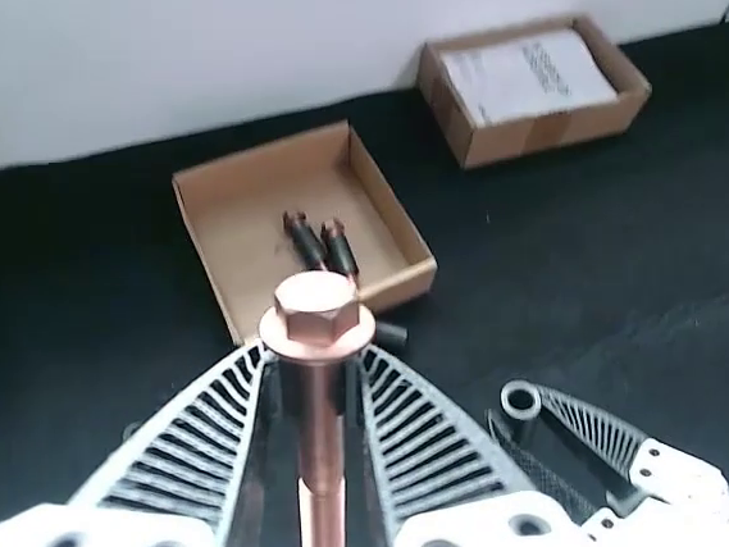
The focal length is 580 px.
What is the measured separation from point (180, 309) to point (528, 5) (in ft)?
1.579

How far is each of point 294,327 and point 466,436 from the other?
41 millimetres

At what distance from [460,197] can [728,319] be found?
26.0 centimetres

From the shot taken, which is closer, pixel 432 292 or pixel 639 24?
pixel 432 292

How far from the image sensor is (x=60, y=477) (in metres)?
0.379

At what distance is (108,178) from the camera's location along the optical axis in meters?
0.530

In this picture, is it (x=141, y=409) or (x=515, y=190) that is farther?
(x=515, y=190)

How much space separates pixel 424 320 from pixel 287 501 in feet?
0.564

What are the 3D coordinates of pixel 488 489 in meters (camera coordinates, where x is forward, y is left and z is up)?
(0.088, -0.018, -0.032)

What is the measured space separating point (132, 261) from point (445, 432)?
43.5 centimetres

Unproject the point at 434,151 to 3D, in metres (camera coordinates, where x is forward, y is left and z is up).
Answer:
(0.592, -0.072, 0.125)

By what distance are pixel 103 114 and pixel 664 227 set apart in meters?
0.541

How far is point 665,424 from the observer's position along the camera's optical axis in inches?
17.82

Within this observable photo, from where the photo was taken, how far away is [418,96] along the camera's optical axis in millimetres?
638

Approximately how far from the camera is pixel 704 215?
0.591m

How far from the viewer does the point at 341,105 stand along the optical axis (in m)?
0.615

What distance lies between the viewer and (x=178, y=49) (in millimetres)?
500

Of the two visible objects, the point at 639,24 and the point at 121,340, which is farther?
the point at 639,24

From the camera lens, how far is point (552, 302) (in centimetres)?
50.2

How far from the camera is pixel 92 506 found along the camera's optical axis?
0.080 m

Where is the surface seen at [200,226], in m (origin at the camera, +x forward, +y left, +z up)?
(0.512, 0.145, 0.042)
